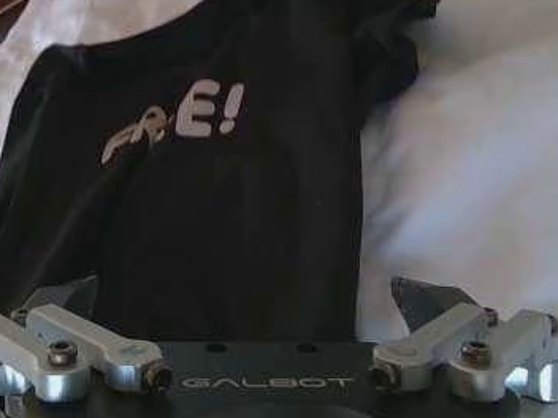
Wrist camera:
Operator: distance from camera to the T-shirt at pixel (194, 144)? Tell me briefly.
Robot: Roughly 50.8 centimetres from the viewpoint.
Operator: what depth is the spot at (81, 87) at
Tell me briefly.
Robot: 62.7 centimetres.
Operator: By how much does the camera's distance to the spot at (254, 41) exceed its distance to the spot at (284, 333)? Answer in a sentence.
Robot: The spot at (254, 41) sits 20.3 centimetres further back.
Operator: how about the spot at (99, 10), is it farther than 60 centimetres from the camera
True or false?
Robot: True
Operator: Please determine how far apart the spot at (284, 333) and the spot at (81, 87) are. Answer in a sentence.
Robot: I'd say 40.9 centimetres.
